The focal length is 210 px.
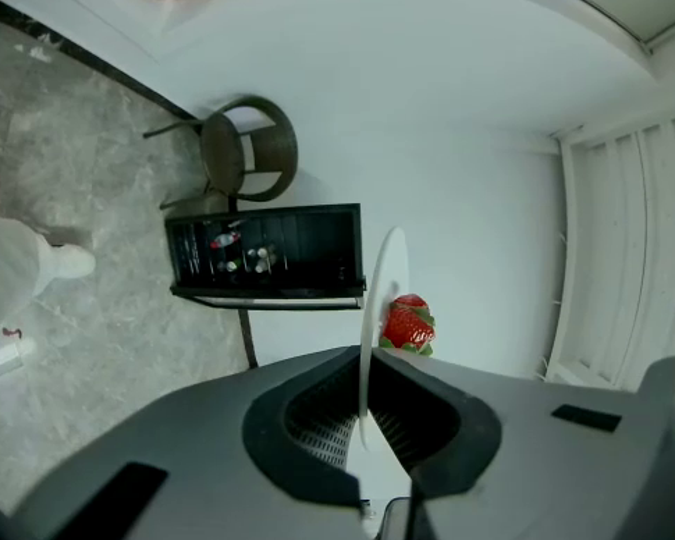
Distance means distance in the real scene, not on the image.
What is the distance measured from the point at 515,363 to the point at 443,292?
3.803 ft

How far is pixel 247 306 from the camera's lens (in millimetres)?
1332

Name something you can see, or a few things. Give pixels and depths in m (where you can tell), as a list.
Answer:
- strawberry (409,323): 0.127 m
- fridge (263,252): 1.206 m
- plate (376,308)

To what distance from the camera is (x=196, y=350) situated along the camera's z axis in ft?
4.111

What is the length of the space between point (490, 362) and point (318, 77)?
8.104 feet

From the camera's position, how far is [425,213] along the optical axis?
4.599ft

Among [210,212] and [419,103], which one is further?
[210,212]

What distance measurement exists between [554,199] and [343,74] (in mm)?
1946

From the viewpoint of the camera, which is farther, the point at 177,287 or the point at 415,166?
the point at 415,166

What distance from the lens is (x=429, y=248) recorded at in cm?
145.2

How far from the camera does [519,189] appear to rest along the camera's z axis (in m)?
1.240

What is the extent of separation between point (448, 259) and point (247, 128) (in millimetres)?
1649

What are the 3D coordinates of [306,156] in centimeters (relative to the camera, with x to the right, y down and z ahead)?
(-23.9, -82.4, 140.6)

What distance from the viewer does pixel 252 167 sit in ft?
3.905

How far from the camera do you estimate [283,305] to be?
4.379 feet

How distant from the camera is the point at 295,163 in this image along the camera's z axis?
120.4cm

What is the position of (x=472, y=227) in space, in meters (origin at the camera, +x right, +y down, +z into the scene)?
(1.015, -0.307, 1.370)

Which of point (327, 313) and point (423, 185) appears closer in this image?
point (423, 185)
